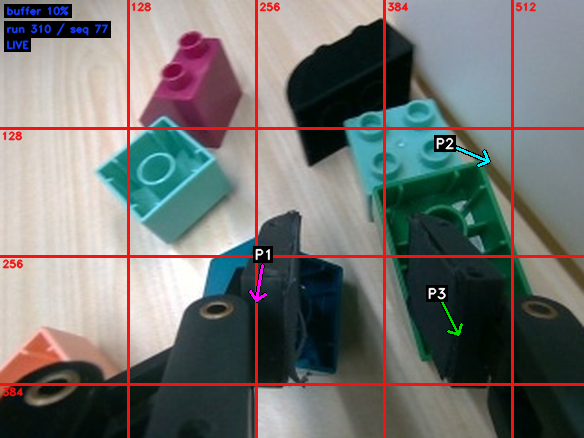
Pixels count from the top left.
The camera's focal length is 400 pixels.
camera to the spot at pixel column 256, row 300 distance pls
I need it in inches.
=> 2.9 inches from the camera.
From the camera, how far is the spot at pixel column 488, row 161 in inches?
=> It's about 5.4 inches away.
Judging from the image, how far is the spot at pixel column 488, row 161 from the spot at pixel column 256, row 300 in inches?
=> approx 4.2 inches
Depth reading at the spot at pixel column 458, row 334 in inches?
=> Around 2.7 inches.
